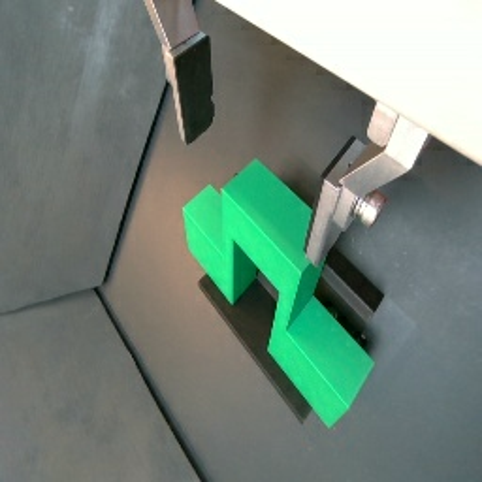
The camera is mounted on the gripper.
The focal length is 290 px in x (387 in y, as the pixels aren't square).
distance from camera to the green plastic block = 165 millimetres
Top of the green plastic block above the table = 94 millimetres
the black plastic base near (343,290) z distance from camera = 183 millimetres
